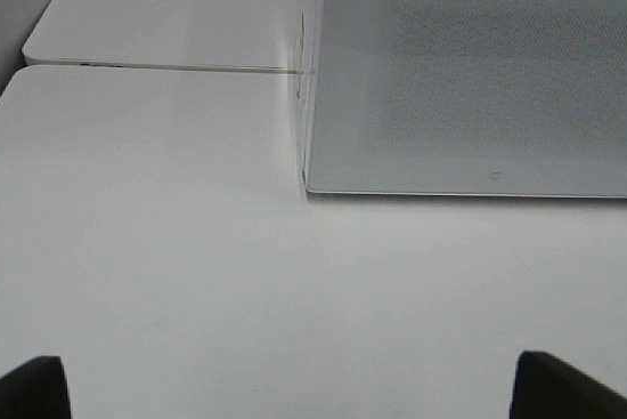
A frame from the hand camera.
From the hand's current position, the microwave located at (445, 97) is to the right.
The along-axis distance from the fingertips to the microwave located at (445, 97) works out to 34.6 cm.
